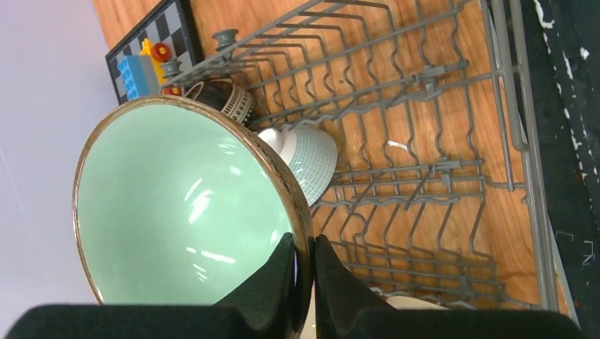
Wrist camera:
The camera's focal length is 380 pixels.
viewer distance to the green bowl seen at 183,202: 7.4 inches
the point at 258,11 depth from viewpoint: 19.0 inches
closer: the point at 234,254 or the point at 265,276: the point at 265,276
